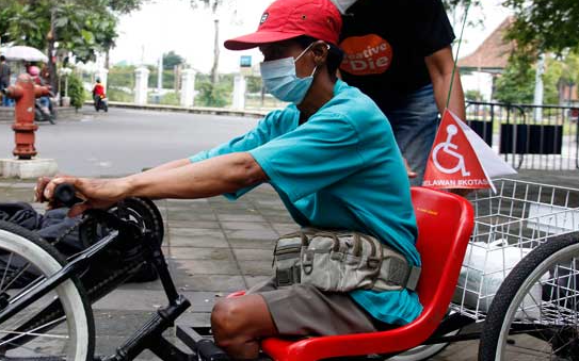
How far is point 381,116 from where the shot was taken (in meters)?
2.29

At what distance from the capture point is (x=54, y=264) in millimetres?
2140

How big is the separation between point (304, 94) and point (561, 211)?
3.45 ft

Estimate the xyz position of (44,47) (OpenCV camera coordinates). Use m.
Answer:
(-10.99, -5.98, 34.44)

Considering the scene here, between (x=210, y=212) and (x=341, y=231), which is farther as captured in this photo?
(x=210, y=212)

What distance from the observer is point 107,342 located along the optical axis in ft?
10.9

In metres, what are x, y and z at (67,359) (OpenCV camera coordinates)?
(-0.63, 0.51, 2.20)

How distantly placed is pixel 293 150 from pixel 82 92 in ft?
113

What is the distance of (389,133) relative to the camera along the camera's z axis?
2.31 m

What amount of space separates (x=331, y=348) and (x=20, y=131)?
779 cm

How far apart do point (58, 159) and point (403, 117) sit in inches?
381

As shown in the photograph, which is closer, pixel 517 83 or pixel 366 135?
pixel 366 135

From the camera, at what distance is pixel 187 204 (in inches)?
293

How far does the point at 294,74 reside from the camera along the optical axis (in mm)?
2264

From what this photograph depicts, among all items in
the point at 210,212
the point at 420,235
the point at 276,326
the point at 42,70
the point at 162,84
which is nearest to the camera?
the point at 276,326

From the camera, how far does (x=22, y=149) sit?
928 centimetres

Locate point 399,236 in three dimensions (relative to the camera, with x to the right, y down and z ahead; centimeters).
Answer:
(33, 17, 236)

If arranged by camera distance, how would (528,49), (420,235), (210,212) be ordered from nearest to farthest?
(420,235) → (210,212) → (528,49)

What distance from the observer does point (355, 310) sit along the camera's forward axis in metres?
2.29

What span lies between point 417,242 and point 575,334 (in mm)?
611

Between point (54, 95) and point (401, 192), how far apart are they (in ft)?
97.8

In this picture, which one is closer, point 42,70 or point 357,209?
point 357,209

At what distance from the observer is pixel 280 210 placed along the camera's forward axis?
761 centimetres
